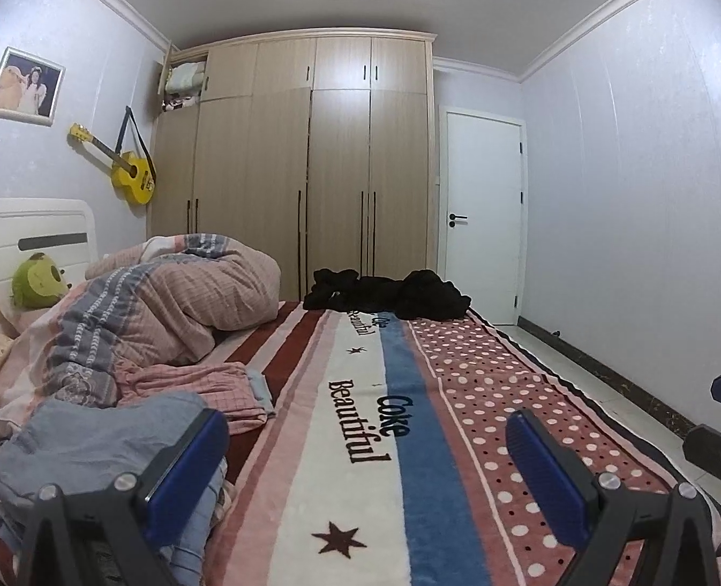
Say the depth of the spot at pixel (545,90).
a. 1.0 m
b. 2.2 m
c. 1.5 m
b.
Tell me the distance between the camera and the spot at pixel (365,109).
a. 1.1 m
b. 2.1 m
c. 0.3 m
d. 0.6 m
b.
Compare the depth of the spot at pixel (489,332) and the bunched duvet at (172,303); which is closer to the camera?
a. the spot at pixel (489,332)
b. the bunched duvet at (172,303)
b.
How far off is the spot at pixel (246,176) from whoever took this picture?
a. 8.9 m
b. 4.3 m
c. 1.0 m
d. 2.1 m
d.
